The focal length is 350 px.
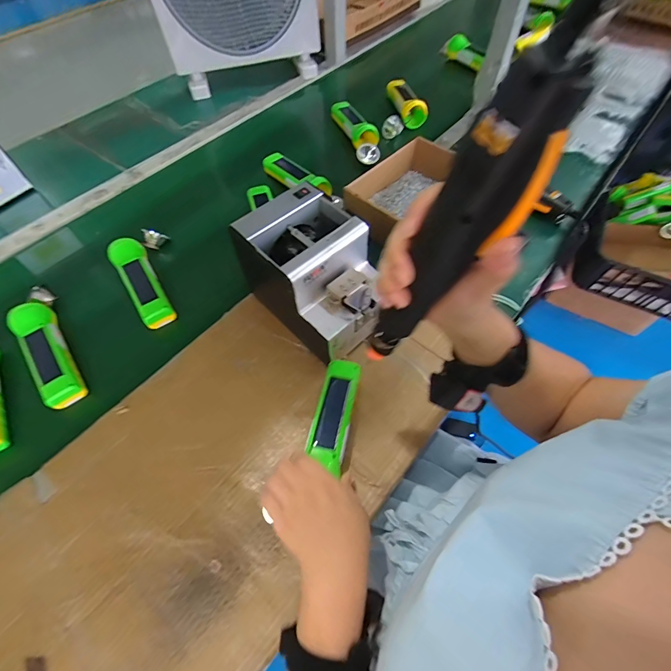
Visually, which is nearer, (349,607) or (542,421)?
(349,607)

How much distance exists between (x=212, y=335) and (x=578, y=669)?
485 mm

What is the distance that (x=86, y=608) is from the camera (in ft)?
1.172

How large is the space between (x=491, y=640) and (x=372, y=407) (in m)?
0.285

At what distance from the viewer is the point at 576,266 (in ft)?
3.408

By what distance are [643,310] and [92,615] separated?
1.387 m

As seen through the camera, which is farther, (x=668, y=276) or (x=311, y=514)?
(x=668, y=276)

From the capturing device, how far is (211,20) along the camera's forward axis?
78.6cm

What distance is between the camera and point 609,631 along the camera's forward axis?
172 millimetres

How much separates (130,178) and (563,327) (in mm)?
1428

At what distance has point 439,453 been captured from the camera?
52.3cm

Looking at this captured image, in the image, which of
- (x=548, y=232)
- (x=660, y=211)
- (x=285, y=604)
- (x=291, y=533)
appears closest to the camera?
(x=291, y=533)

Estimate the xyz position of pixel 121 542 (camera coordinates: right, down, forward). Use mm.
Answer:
(-232, 225, 384)

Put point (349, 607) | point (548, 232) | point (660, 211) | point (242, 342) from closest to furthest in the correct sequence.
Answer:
1. point (349, 607)
2. point (242, 342)
3. point (548, 232)
4. point (660, 211)

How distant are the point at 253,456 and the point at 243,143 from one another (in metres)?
0.960

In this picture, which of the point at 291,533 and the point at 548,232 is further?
the point at 548,232

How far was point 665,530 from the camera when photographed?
7.25 inches

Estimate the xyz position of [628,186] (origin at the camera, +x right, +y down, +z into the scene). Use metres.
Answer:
(0.970, -0.491, 1.170)

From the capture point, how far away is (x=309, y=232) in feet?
1.657

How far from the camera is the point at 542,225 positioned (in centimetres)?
61.9

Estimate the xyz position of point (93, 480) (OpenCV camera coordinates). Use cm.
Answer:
(-28.3, 16.9, 41.5)

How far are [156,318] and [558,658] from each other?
54.2 cm

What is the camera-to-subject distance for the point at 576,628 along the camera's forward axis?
0.585ft
